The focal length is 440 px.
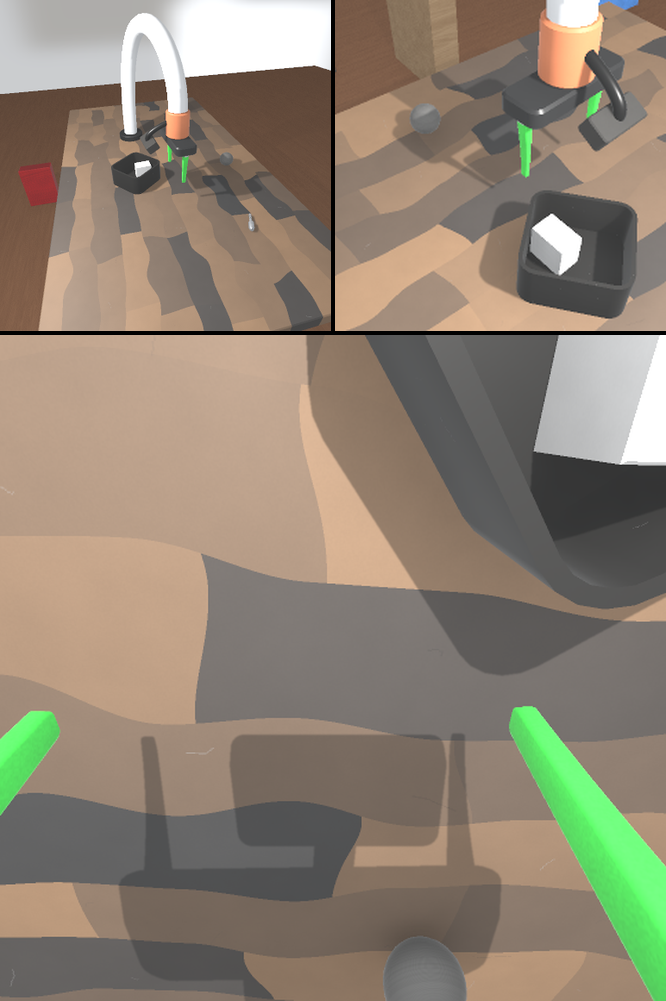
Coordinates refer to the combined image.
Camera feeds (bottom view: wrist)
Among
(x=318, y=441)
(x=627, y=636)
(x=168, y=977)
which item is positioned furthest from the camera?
(x=168, y=977)

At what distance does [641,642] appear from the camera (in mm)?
160

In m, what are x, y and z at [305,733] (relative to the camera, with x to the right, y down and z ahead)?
(-0.011, 0.026, 0.177)

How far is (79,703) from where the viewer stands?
6.65 inches

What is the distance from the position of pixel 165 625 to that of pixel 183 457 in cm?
5.5

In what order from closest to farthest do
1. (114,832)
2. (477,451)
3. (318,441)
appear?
(477,451) → (318,441) → (114,832)

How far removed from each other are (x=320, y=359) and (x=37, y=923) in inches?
11.55

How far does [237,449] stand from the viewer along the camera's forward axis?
12.7 cm

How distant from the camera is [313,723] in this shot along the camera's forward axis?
175 mm

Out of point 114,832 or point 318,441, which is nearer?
point 318,441

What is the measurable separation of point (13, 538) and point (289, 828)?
154 millimetres

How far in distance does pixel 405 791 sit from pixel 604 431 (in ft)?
0.479

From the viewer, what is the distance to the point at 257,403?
12.2 centimetres

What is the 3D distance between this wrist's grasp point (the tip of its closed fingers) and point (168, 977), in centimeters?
25.1

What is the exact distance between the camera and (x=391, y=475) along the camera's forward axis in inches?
5.18

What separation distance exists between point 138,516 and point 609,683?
0.176 meters

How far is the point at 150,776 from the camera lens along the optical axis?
18.8 centimetres

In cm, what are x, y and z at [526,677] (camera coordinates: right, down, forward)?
(7.2, 0.3, 16.6)

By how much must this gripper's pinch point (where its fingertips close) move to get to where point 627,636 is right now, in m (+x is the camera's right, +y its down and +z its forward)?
(0.117, -0.024, 0.053)

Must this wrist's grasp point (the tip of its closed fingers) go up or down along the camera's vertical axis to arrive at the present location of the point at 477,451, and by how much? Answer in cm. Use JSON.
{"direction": "up", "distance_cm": 5.1}

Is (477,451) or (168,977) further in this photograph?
(168,977)

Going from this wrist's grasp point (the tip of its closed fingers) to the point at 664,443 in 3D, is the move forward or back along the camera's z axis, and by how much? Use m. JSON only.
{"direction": "back", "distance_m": 0.020}

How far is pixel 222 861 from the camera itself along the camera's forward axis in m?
0.214

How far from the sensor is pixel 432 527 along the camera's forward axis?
0.139 meters

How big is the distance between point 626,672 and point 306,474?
0.136 meters

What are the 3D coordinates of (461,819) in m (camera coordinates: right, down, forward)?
(0.059, 0.069, 0.203)

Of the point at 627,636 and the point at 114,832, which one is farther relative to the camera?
the point at 114,832
